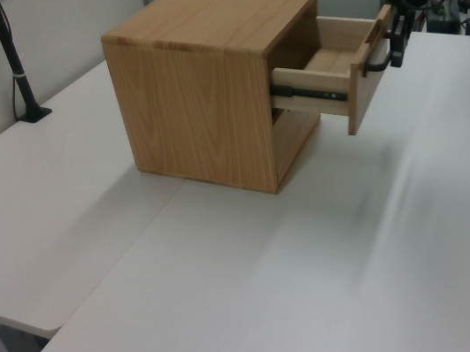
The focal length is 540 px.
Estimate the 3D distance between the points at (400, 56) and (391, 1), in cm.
11.8
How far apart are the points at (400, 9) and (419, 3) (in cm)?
3.3
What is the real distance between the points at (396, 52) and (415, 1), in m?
0.116
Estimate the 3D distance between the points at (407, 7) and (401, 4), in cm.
1.2
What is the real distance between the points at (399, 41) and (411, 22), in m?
0.042
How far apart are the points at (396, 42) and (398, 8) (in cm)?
6.0
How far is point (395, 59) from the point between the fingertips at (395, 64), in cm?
1.8
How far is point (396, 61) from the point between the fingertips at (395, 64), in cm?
1.9
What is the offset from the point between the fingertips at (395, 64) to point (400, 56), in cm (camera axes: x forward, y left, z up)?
-2.0, -0.6, 1.1
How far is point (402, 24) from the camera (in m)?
0.981
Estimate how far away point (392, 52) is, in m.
1.049
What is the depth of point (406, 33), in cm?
100.7
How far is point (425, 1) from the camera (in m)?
0.965
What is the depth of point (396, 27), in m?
0.971
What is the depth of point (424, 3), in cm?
96.5
